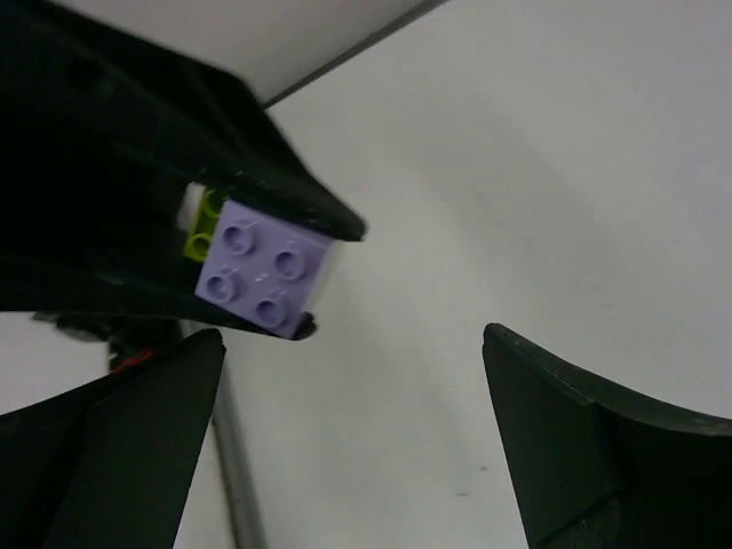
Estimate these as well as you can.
Which is farther from the spot the photo was taken from, the surface at 329,62 or the surface at 424,288?
the surface at 329,62
Please tell me the depth of the surface at 557,216 as seen from the camera.
16.9 inches
Say the depth of the surface at 548,342.
15.3 inches
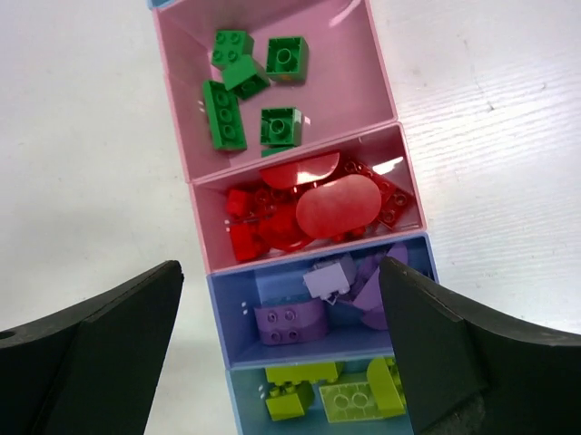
Which is farther from the spot the photo was taken from, the surface at 132,228 or the surface at 526,158?
the surface at 132,228
Please tell me the depth of the surface at 15,262 as seen from the camera.
18.0 inches
Say the depth of the surface at 499,34.
10.9 inches
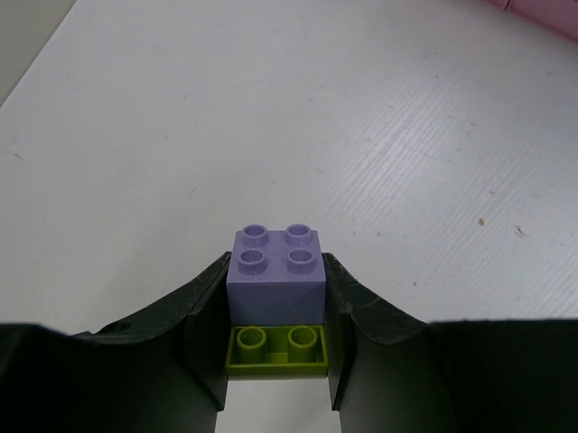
Which is farther from the spot the photo was taken from, the surface at 252,198 or the surface at 52,228?
the surface at 52,228
Please tell me the depth of the surface at 62,314 as seen from the camera.
14.1 inches
Say the depth of the surface at 69,88.
15.3 inches
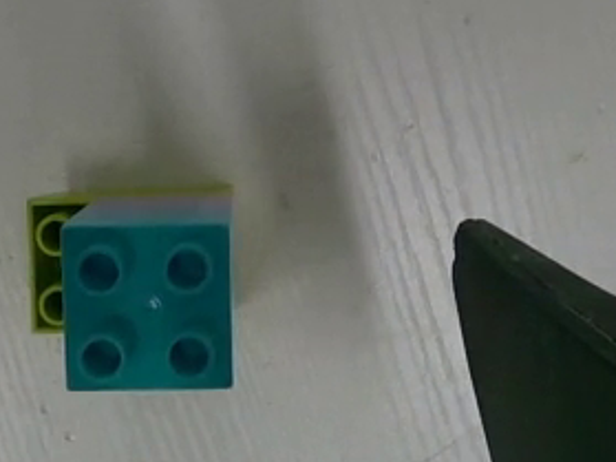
Which is farther from the spot the photo was taken from, the surface at 204,279 or the surface at 199,445?
the surface at 199,445
Please tell me the depth of the surface at 338,268 as seen from the camera.
8.7 inches
Say the depth of the surface at 219,396.
8.9 inches
